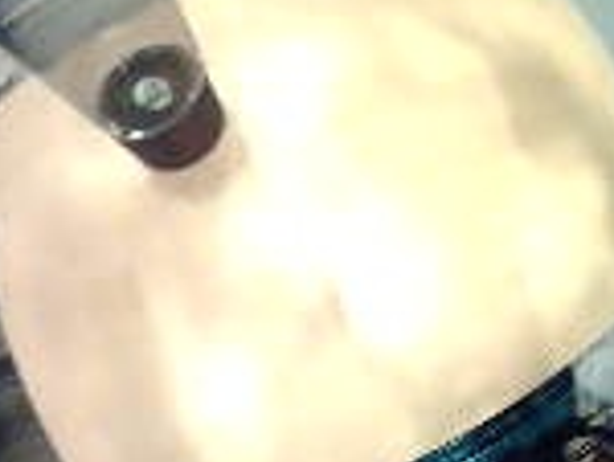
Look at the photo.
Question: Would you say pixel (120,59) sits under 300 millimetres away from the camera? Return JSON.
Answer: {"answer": true}

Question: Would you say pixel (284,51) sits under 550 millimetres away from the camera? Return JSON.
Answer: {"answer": true}

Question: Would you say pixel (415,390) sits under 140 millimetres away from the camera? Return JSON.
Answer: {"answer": false}

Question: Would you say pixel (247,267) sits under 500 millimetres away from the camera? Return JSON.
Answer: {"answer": true}

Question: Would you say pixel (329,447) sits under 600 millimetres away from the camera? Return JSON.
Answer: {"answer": true}

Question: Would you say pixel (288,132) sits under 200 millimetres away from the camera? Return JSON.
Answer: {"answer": false}

